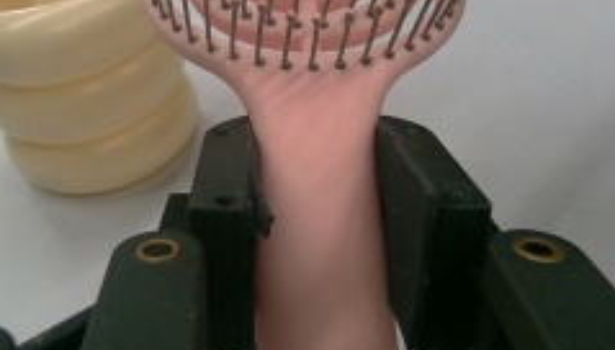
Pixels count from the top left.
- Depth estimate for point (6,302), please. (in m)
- I'd estimate 0.233 m.
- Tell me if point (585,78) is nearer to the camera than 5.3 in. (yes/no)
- No
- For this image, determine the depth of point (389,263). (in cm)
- It's about 9.3 cm away.
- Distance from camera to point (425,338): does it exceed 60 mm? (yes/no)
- Yes
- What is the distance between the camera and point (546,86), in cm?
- Maybe 31.4 cm.
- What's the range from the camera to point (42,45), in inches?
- Its depth is about 8.5 in.
